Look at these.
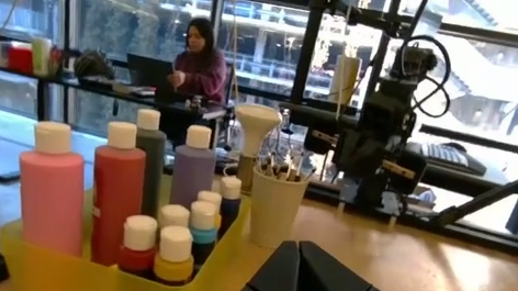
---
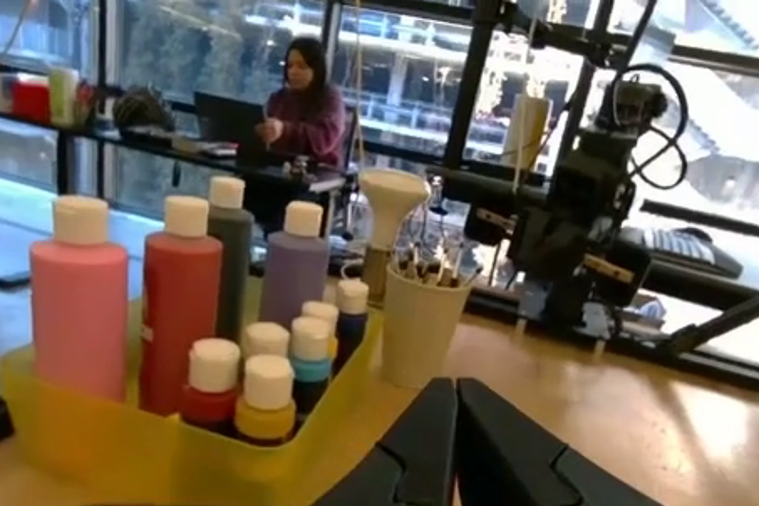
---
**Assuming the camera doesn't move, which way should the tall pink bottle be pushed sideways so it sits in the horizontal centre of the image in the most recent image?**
right

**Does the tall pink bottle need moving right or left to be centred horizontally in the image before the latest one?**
right

